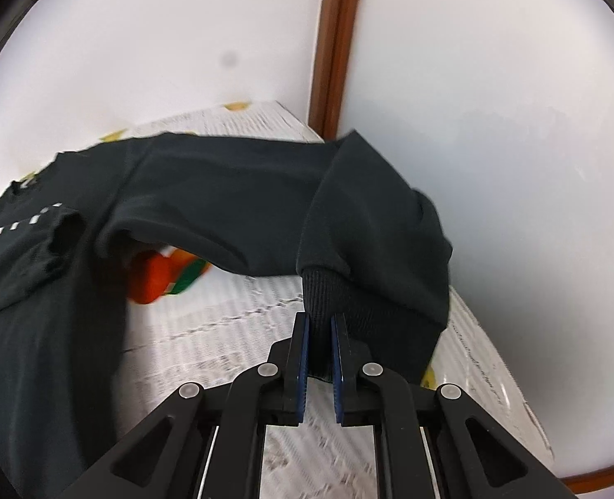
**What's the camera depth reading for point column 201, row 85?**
38 cm.

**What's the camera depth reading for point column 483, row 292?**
30 cm.

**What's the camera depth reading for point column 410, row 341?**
13 cm.

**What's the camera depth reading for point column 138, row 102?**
34 cm.

